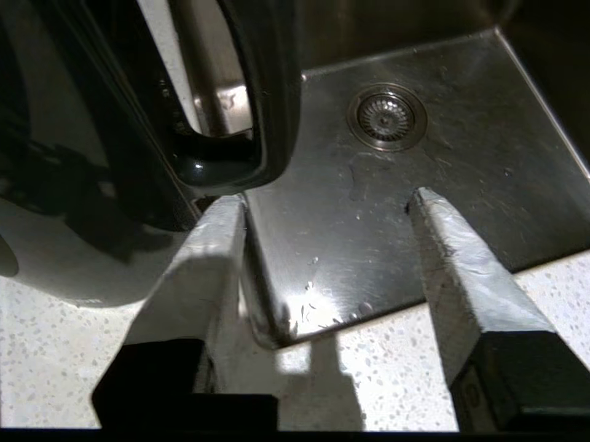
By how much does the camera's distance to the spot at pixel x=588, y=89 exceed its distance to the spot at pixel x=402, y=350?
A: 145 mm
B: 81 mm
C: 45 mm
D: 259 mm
D
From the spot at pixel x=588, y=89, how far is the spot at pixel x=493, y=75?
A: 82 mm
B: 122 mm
B
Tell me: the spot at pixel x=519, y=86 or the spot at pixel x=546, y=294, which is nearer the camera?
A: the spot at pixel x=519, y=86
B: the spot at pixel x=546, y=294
B
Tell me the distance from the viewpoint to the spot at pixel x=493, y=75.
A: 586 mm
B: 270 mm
A
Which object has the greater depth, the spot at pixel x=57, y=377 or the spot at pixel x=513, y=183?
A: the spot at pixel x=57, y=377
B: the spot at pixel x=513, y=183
B
